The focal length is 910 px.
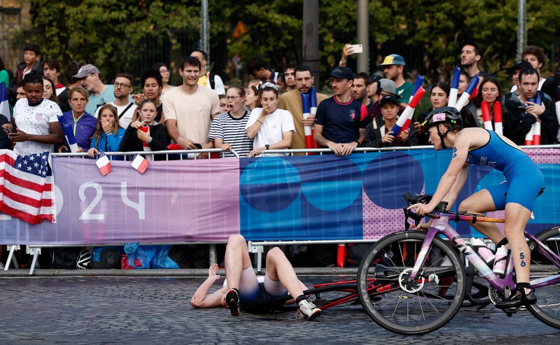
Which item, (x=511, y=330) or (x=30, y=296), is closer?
(x=511, y=330)

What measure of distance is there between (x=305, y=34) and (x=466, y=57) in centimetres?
226

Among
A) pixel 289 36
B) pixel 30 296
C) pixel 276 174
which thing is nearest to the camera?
pixel 30 296

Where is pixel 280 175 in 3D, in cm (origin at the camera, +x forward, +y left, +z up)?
(1077, 0, -4)

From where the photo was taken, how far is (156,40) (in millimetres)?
33125

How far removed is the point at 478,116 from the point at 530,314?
3.59 meters

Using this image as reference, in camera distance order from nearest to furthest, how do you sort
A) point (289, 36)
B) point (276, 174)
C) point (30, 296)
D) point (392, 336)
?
1. point (392, 336)
2. point (30, 296)
3. point (276, 174)
4. point (289, 36)

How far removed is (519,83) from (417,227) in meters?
4.47

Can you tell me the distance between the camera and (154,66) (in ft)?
44.7

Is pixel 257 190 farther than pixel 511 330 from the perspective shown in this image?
Yes

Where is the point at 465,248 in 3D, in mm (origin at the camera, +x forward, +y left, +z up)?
(7367, -1508, -620)

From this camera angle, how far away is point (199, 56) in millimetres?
13078

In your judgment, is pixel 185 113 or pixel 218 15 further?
pixel 218 15

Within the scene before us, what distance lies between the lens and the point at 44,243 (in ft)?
36.2

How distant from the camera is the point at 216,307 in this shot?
27.1 feet

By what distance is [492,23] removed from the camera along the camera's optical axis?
3122 cm

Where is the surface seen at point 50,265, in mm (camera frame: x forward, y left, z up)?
(11250, 2840, -1153)

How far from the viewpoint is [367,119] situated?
36.1 feet

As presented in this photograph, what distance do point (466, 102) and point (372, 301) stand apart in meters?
4.47

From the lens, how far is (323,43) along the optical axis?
106ft

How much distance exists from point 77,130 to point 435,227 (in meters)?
5.76

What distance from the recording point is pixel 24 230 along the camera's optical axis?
11047 mm

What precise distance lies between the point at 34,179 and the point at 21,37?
23.1m
